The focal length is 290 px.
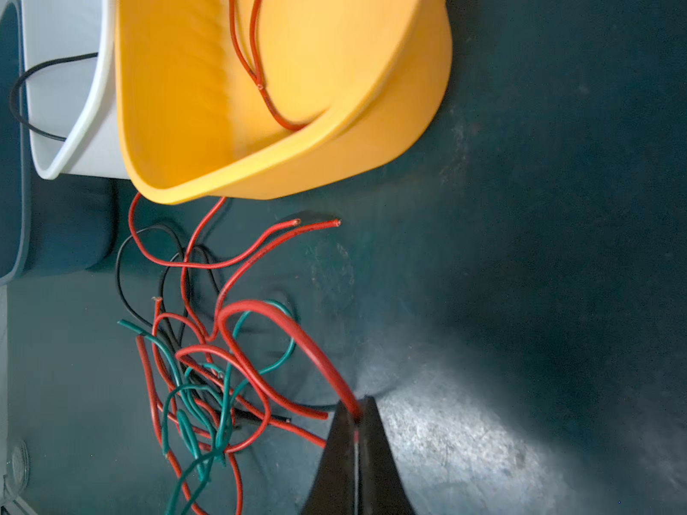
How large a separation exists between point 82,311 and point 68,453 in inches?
6.72

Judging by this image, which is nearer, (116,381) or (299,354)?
(299,354)

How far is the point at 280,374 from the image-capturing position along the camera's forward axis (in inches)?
7.12

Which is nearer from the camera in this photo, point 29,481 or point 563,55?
point 563,55

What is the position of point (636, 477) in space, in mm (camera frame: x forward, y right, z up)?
(92, 97, -68)

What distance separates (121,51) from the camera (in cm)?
14.9

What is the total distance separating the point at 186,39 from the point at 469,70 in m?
0.166

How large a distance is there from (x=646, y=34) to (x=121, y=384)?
0.426 metres

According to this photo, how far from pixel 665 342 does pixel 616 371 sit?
0.053 ft

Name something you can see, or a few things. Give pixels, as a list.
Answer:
- thin red cable (251,305)
- looped red cable (261,88)

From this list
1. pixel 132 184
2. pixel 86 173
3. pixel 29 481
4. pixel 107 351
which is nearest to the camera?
pixel 86 173

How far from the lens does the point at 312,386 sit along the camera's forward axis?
0.546 ft

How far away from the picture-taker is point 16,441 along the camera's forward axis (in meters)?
0.490

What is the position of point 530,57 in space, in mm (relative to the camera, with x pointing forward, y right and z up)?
(106, 73, 73)

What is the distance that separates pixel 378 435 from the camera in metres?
0.075

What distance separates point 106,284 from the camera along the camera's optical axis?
318mm

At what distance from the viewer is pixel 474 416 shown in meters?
0.120

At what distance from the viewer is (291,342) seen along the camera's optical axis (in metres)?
0.171
